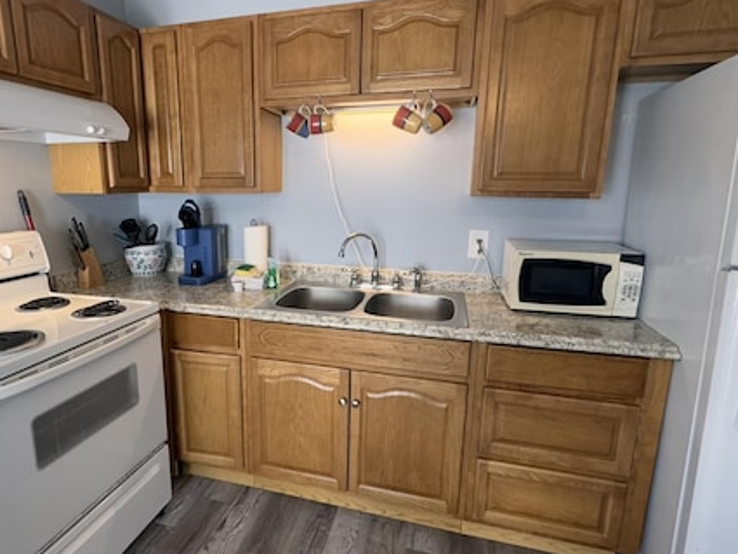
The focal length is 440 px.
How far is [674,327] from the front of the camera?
166 centimetres

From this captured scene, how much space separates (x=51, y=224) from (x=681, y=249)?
2.60 m

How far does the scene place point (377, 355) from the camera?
1827mm

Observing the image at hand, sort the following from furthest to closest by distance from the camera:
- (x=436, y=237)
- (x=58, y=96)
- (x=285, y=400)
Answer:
(x=436, y=237), (x=285, y=400), (x=58, y=96)

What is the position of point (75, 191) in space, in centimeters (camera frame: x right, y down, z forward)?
(-143, -41, 194)

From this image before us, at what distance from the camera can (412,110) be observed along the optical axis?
6.50 ft

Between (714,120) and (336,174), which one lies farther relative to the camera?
(336,174)

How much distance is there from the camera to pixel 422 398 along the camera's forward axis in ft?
6.01

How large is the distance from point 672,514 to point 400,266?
1379 mm

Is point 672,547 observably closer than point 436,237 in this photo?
Yes

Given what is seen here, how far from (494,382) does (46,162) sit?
2218mm

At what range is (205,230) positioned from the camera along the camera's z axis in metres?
2.25

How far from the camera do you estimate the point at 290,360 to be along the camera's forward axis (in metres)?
1.90

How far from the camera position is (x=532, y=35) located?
180cm

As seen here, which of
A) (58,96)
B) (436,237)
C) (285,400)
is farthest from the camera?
(436,237)

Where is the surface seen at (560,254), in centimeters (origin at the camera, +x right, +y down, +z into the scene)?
(73, -9, 189)

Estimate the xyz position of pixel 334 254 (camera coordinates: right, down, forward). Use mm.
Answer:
(-210, -122, 2395)

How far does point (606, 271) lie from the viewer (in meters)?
1.87

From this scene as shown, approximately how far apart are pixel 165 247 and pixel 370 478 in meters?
1.66

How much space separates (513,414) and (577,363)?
295 mm

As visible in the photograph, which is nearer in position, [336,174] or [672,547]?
[672,547]

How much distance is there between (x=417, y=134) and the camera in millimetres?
2212

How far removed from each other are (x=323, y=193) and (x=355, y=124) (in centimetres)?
38
